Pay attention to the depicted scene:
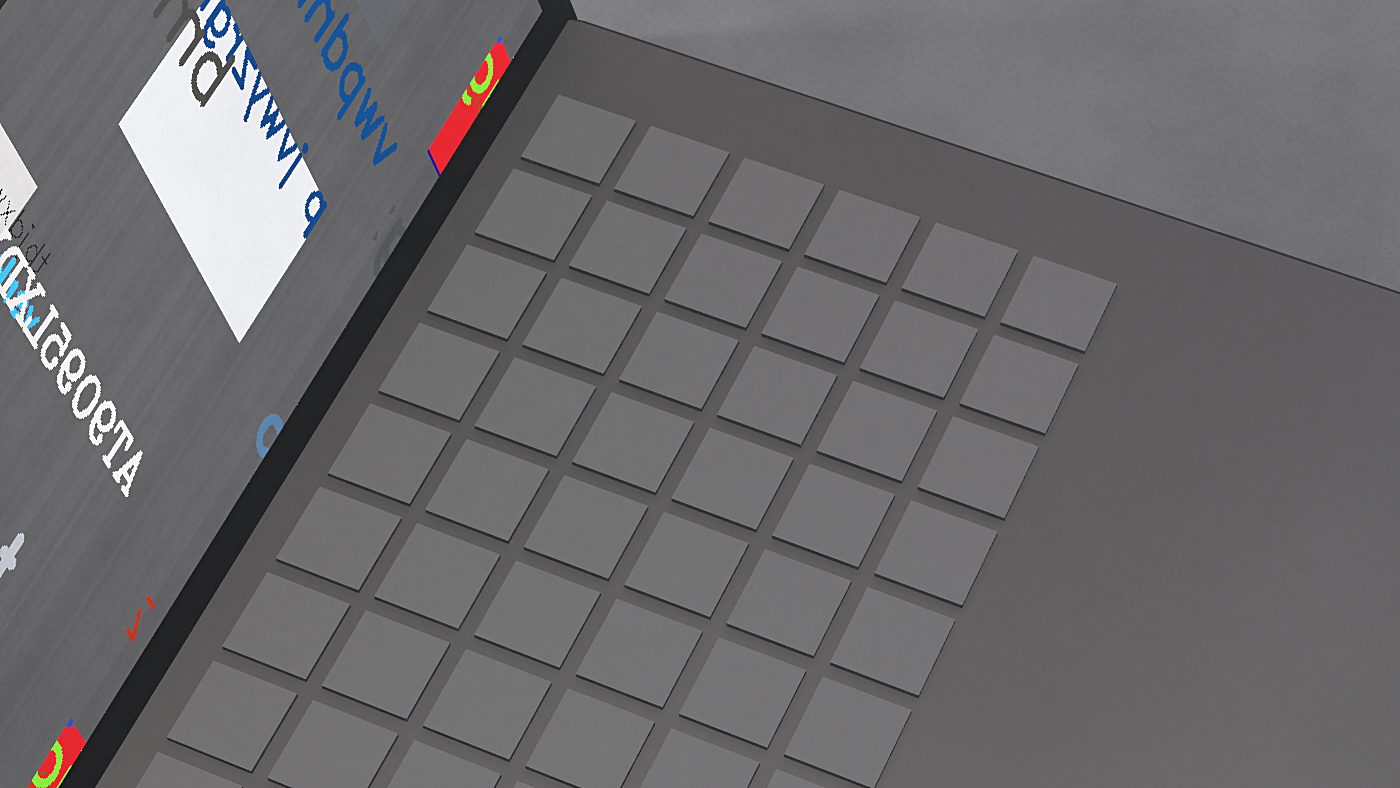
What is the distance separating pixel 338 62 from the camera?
2.028 feet

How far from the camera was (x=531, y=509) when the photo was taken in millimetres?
622

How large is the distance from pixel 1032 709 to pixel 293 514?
13.2 centimetres

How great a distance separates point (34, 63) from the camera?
54.7 centimetres

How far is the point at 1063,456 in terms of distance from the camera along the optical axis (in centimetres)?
62.4

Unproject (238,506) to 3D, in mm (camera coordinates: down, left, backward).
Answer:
(19, 79, -616)

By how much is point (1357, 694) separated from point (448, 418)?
164 millimetres

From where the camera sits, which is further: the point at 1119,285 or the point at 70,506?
the point at 1119,285

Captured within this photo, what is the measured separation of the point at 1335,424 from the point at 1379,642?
44 millimetres

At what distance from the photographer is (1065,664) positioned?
60.1 cm

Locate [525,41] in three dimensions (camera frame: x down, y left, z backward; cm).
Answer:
(-6.6, 3.3, -67.2)

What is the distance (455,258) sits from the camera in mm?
653

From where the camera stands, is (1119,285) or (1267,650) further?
(1119,285)

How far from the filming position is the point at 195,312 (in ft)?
1.950

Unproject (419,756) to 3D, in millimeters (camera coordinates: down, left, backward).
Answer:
(60, 46, -594)

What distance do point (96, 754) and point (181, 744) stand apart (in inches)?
0.56

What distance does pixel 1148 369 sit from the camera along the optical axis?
24.97 inches

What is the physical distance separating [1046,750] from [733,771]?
0.169 feet

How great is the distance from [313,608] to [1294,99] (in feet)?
0.699

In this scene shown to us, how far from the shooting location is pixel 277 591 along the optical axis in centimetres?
61.3
